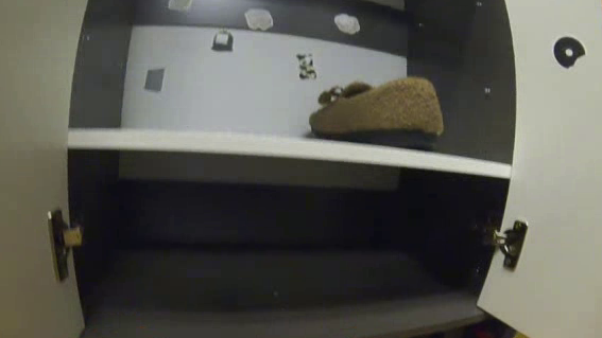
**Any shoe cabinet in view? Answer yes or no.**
Yes

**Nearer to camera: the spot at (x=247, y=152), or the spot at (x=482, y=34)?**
The spot at (x=247, y=152)

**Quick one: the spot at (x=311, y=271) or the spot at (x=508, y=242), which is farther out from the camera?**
The spot at (x=311, y=271)

